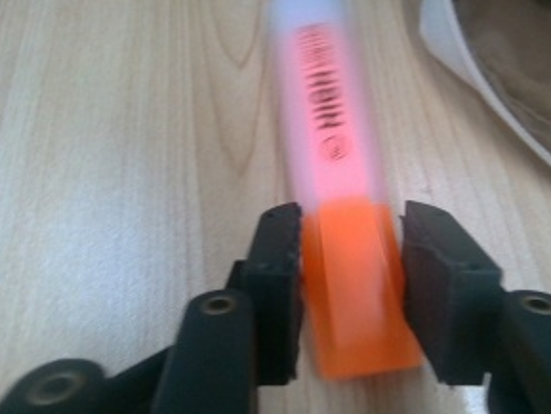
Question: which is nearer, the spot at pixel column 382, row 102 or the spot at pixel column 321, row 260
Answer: the spot at pixel column 321, row 260

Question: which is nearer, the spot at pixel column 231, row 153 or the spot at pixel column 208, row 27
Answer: the spot at pixel column 231, row 153

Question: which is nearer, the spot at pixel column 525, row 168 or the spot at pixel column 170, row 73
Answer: the spot at pixel column 525, row 168

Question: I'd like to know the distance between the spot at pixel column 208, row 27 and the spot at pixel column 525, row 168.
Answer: 11.4 centimeters

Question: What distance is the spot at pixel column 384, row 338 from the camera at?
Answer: 8.3 centimeters

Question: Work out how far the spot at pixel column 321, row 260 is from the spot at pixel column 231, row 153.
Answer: 5.3 centimeters

